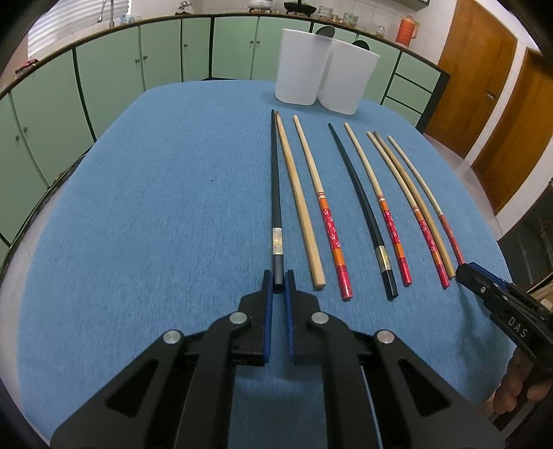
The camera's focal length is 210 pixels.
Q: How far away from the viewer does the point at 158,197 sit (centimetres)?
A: approx. 15.3 centimeters
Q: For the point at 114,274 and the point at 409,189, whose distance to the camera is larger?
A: the point at 409,189
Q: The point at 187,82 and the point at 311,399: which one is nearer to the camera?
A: the point at 311,399
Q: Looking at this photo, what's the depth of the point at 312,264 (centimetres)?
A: approx. 13.2 centimeters
